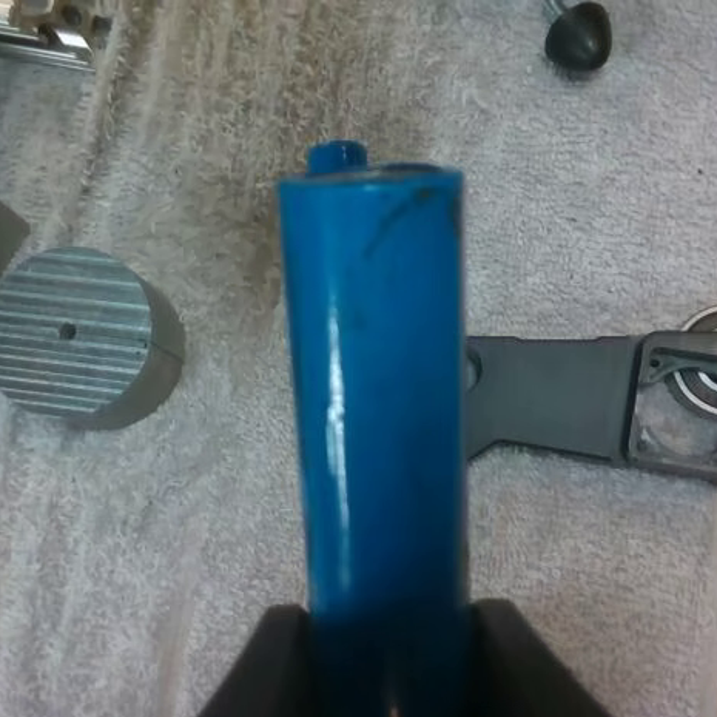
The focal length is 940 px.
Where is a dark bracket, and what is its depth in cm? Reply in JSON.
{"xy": [551, 393], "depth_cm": 25.8}
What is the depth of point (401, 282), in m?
0.075
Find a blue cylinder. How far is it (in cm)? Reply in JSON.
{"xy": [372, 253], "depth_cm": 7.4}
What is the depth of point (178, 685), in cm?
27.0
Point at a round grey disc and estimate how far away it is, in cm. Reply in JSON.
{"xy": [85, 343], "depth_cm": 26.1}
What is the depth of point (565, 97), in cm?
28.5
